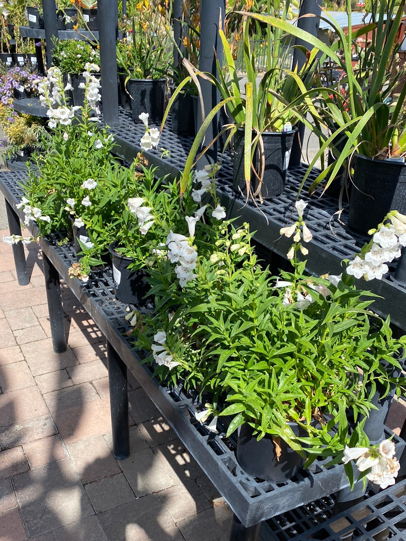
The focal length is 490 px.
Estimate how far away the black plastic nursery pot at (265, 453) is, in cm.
126.8
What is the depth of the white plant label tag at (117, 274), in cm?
208.8
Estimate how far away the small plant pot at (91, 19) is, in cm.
505.5
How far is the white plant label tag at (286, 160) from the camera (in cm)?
195.9
